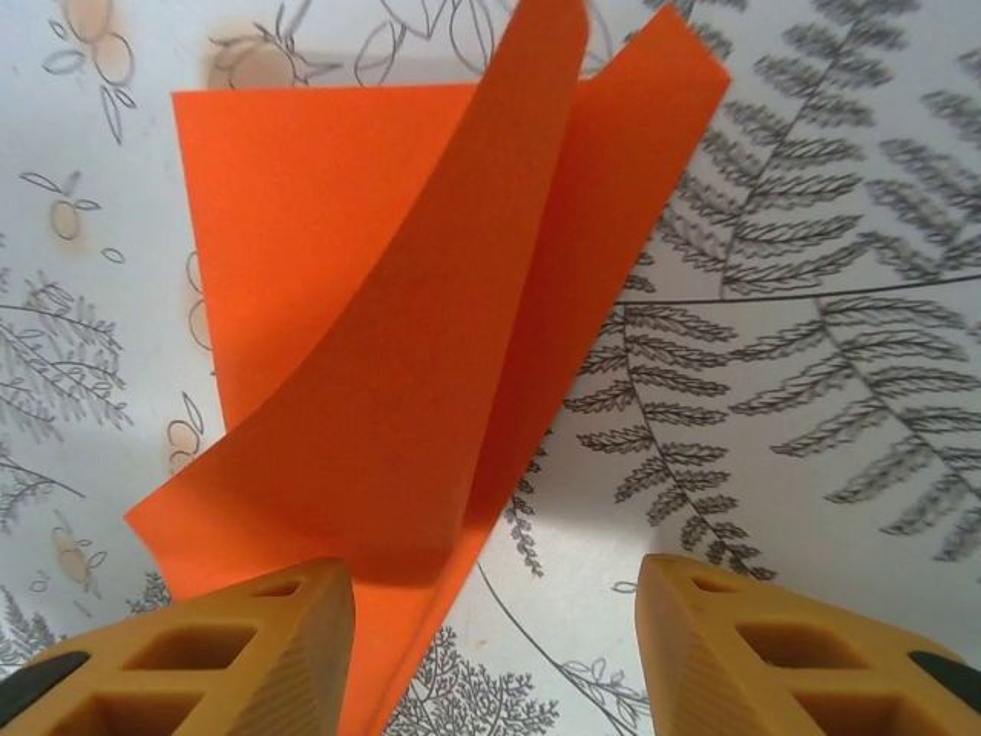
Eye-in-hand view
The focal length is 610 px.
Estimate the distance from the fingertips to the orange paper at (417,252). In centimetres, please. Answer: 5.2 centimetres
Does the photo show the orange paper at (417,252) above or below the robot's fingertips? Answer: above
